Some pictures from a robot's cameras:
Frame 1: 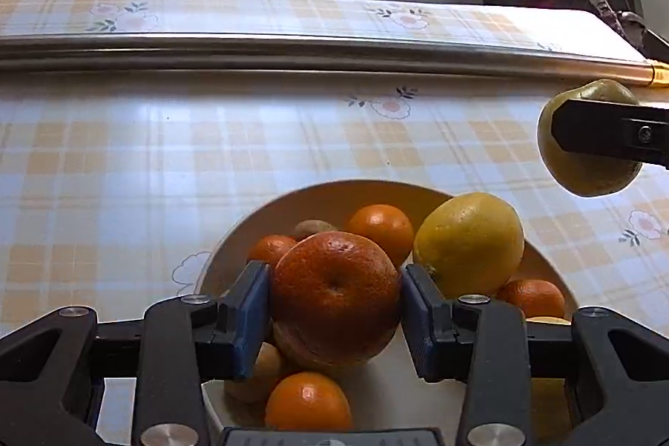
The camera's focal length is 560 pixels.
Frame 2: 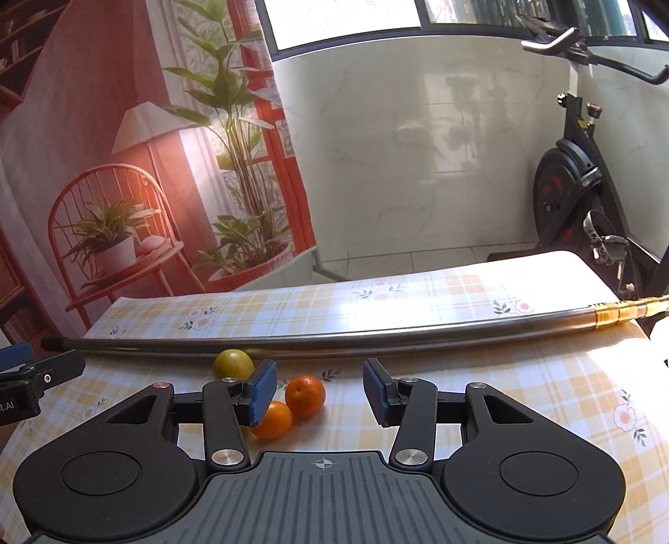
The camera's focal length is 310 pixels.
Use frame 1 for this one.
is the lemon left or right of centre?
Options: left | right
right
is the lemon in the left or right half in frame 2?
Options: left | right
left
